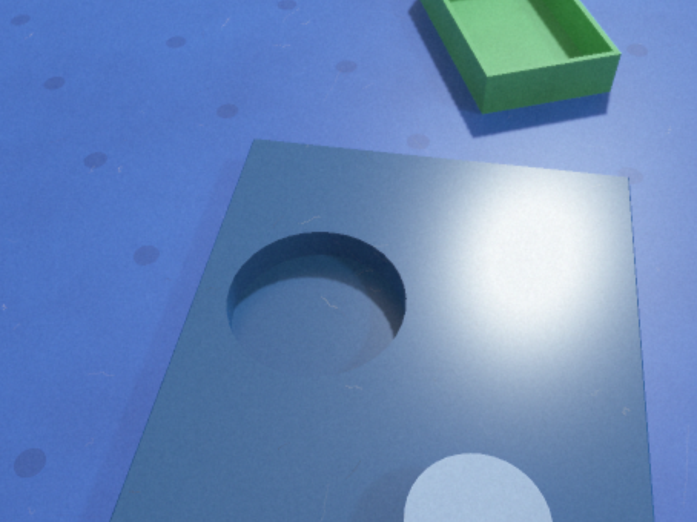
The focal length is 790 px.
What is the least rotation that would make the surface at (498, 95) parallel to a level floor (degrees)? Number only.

90

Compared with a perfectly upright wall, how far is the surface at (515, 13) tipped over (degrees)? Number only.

90

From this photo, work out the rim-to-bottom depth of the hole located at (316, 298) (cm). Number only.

1.1

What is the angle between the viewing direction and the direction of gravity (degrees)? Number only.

40

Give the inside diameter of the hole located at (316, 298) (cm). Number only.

5.0

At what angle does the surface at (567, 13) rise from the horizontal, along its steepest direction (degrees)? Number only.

90

